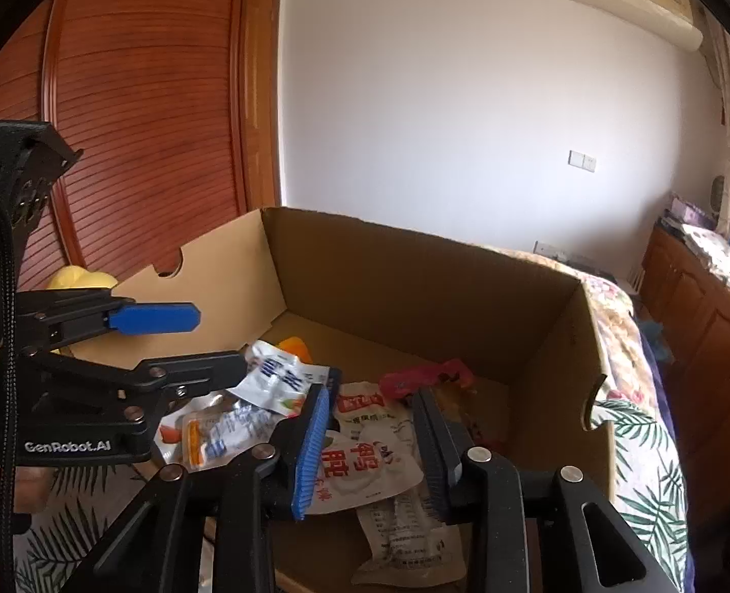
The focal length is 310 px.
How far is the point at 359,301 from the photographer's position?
0.982ft

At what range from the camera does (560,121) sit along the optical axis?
1259mm

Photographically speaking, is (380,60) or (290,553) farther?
(380,60)

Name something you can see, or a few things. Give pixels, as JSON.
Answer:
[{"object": "floral bed", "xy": [648, 464]}]

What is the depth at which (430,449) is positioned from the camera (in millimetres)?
83

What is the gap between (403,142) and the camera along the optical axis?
169.1 cm

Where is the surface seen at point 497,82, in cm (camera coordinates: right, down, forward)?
(70.2, -116.7, 129.3)

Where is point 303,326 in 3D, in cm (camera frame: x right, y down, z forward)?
(-6.6, 3.2, 33.3)

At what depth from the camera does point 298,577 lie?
129mm

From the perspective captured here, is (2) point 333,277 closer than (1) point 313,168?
Yes

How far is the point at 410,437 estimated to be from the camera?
0.206m

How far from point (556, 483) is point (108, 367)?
0.151m

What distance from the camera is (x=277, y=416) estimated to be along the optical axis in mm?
201

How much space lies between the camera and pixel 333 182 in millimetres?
1996

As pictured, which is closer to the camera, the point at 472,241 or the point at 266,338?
the point at 266,338

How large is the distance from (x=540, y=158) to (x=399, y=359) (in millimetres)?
1684

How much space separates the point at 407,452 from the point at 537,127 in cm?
178.9

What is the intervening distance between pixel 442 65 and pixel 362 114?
574 millimetres
